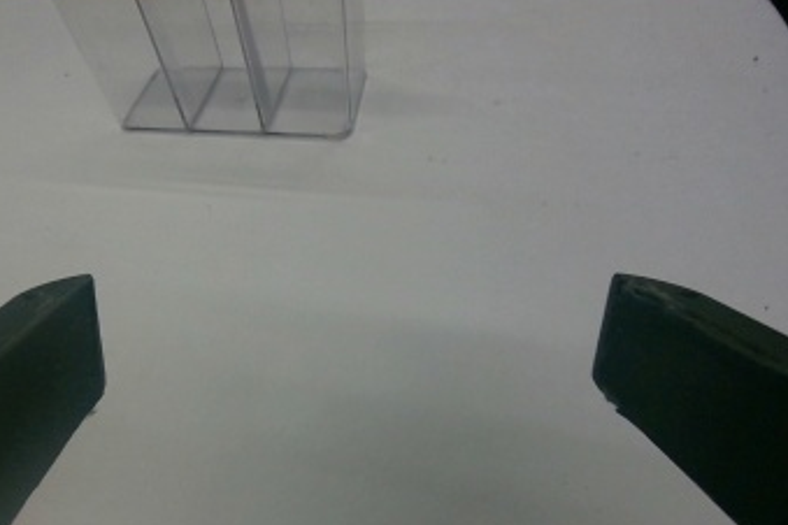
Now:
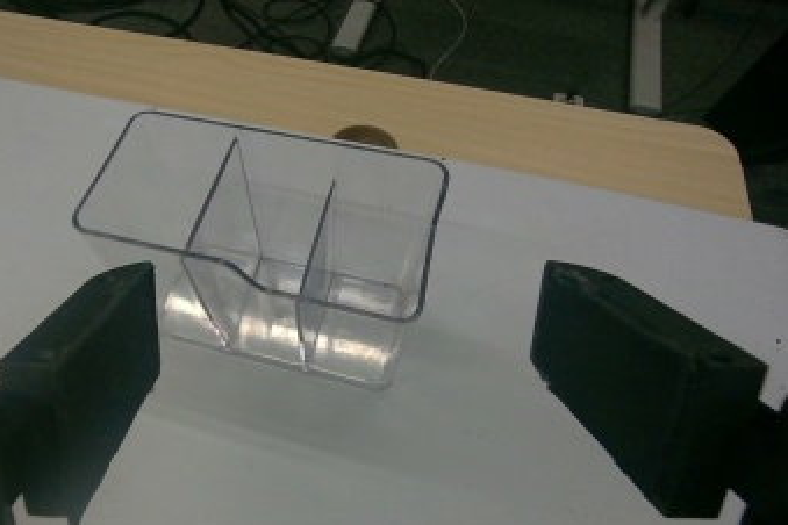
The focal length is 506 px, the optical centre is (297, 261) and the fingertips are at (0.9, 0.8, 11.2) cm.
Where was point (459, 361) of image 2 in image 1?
[418, 110]
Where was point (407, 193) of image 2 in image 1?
out of view
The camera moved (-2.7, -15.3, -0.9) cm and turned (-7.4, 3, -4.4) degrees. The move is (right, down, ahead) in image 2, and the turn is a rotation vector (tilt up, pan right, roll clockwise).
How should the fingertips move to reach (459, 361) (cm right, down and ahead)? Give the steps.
Same point in image 1: (418, 110)
Lens distortion: small
With the camera's turn undone = (418, 110) rotated by (7.4, -3, 4.4) degrees = (409, 47)
Parallax in y = 47 - 361 = -314 px
Pixels from centre = 47 - 261 = -214 px
Depth = (focal length * move down - pixels from centre * move ahead) / parallax = (506 * (-15.3) - (-214) * (-0.9)) / (-314) = (-7741.8 - 192.6) / (-314) = -7934.4 / (-314) = 25.3 cm
Right of the camera = (x - centre x) * depth / focal length = (459 - 297) * 25.3 / 506 = 8.1 cm
Down from the camera = (y - centre y) * depth / focal length = (361 - 261) * 25.3 / 506 = 5.0 cm
Offset = (right, down, depth) - fingertips = (8.1, 5.0, 25.3) - (0.9, 0.8, 11.2) = (7.2, 4.2, 14.1) cm
Between the fingers? no
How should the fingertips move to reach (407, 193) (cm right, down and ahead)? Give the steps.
Same point in image 1: out of view, so can't triangulate
Estimated depth ~ 21.5 cm
Right of the camera = (x - centre x) * depth / focal length = (407 - 297) * 21.5 / 506 = 4.7 cm
Down from the camera = (y - centre y) * depth / focal length = (193 - 261) * 21.5 / 506 = -2.9 cm
Offset = (right, down, depth) - fingertips = (4.7, -2.9, 21.5) - (0.9, 0.8, 11.2) = (3.8, -3.7, 10.3) cm
Between the fingers? no
